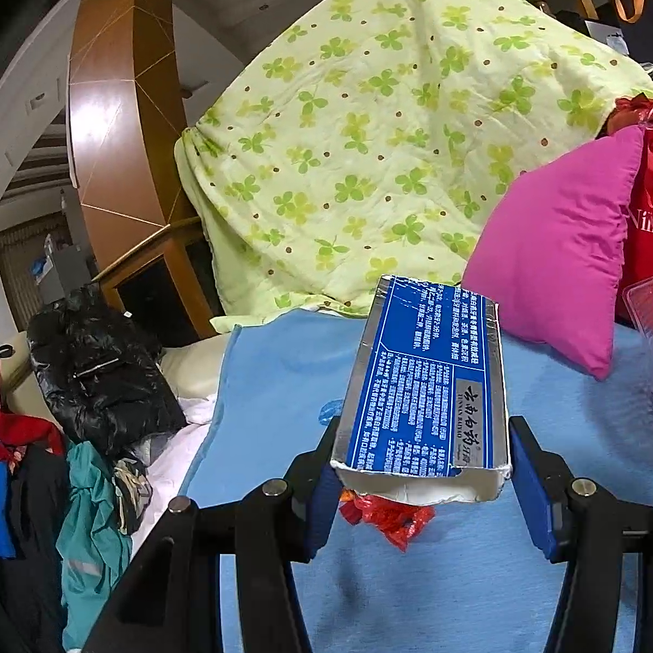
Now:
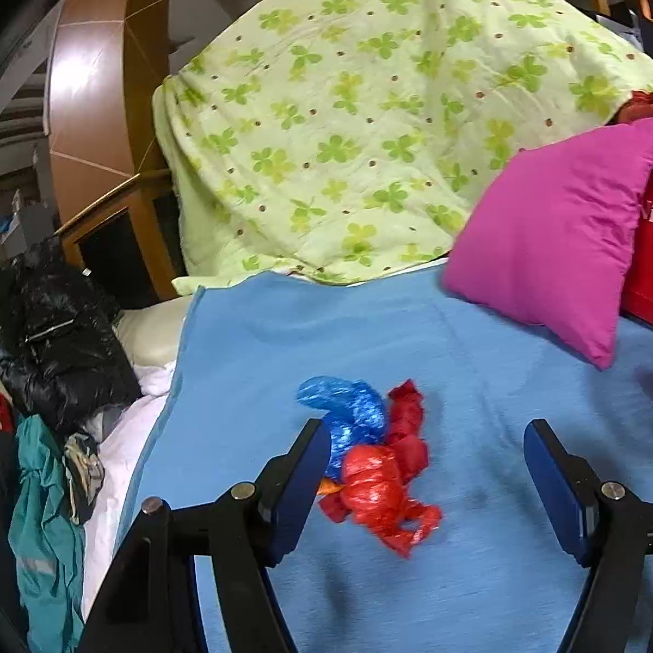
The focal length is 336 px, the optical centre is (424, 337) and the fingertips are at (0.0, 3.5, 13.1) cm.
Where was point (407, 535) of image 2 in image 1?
[404, 531]
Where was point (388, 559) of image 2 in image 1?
[393, 553]
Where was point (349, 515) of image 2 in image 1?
[361, 517]
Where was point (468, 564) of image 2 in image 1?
[464, 559]
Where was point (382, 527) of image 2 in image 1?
[387, 525]
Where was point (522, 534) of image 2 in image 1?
[513, 533]
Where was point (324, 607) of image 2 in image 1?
[337, 593]
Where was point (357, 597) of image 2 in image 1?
[365, 586]
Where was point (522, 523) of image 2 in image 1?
[513, 522]
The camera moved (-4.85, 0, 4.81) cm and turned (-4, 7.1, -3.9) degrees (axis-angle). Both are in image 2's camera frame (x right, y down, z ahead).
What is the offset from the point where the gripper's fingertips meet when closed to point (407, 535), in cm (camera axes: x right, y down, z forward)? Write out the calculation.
Same point in image 1: (404, 531)
Lens distortion: large, but it mostly cancels out here
Without the rotation = (404, 531) rotated by (4, -7.1, 3.9) degrees = (351, 501)
Disparity in x = 351 - 407 = -56 px
Pixels from centre = 351 - 424 = -73 px
Depth = (focal length * move right - pixels from centre * move ahead) / disparity = (336 * (-4.85) - (-73) * 4.81) / (-56) = (-1629.6 - (-351.13)) / (-56) = -1278.47 / (-56) = 22.8 cm
Right of the camera: about -1.3 cm
Down from the camera: about 15.4 cm
Offset = (right, down, depth) - fingertips = (-1.3, 15.4, 22.8) - (0.0, 3.5, 13.1) = (-1.3, 11.9, 9.7) cm
Between the fingers? no
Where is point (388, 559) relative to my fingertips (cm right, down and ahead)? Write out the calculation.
Same point in image 1: (393, 553)
Lens distortion: large, but it mostly cancels out here
Without the rotation = (393, 553) rotated by (4, -7.1, 3.9) degrees = (339, 521)
Disparity in x = 339 - 388 = -49 px
Pixels from centre = 339 - 424 = -85 px
Depth = (focal length * move right - pixels from centre * move ahead) / disparity = (336 * (-4.85) - (-85) * 4.81) / (-49) = (-1629.6 - (-408.85)) / (-49) = -1220.75 / (-49) = 24.9 cm
Right of the camera: about -3.2 cm
Down from the camera: about 19.6 cm
Offset = (right, down, depth) - fingertips = (-3.2, 19.6, 24.9) - (0.0, 3.5, 13.1) = (-3.2, 16.1, 11.8) cm
Between the fingers? no
